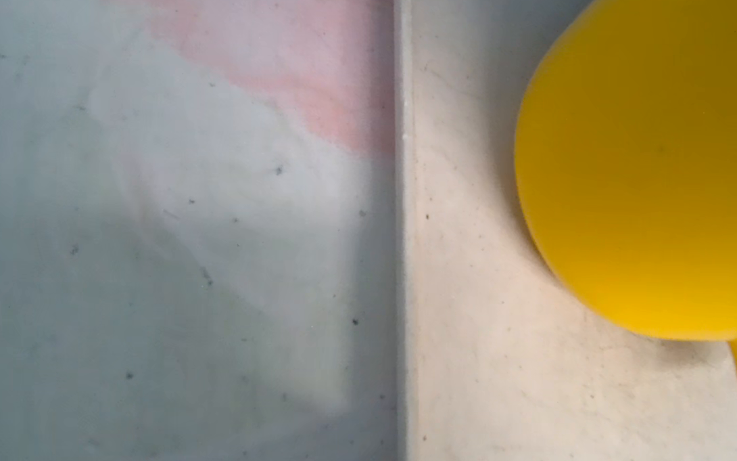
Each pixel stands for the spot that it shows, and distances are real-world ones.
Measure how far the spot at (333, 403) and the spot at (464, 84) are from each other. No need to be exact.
8 centimetres

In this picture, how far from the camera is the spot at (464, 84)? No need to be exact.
12 centimetres

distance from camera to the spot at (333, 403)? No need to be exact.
10 centimetres

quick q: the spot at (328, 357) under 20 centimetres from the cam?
yes

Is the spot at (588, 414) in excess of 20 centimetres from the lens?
no

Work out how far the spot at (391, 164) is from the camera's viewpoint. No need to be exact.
11 centimetres

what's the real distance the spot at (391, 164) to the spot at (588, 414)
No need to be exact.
8 centimetres

